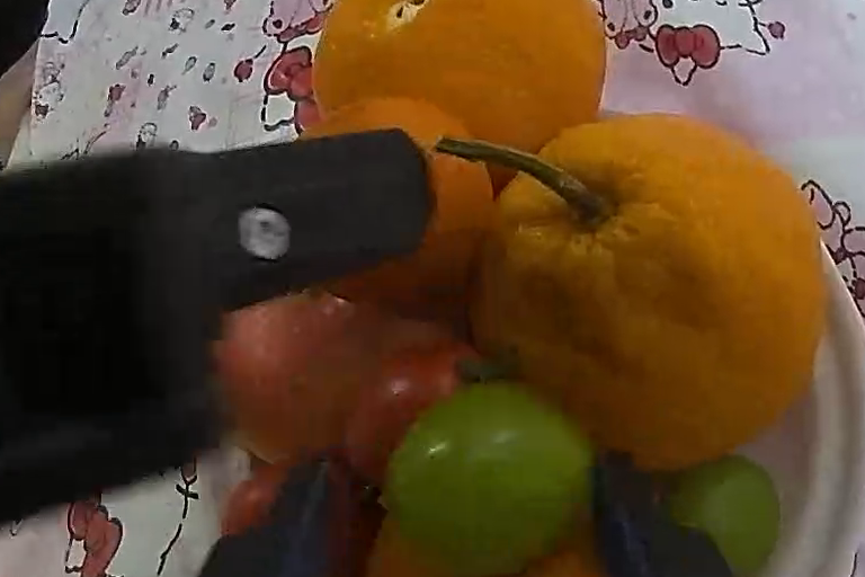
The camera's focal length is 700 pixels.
Input: Left or right: which direction should I push the white plate at (x=818, y=454) to close its gap with the photo's centre line?
Output: left
Input: Trimming the image upward from its lower edge, which of the green fruit at (x=487, y=485) or the red tomato at (x=418, y=379) is the first to be trimmed off?
Output: the green fruit
